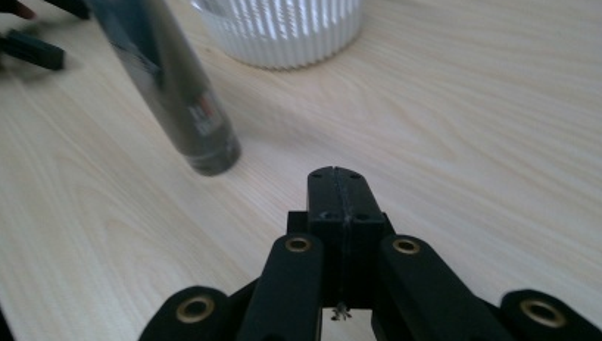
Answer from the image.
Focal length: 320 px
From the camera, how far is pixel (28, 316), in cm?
about 17.7 centimetres
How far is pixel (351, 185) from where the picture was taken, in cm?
about 9.7 centimetres
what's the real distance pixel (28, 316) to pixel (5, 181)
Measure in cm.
about 11.4 centimetres
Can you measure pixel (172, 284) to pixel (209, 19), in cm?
about 19.3 centimetres
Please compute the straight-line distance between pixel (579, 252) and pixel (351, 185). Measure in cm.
about 14.0 centimetres
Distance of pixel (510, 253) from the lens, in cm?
about 16.0 centimetres
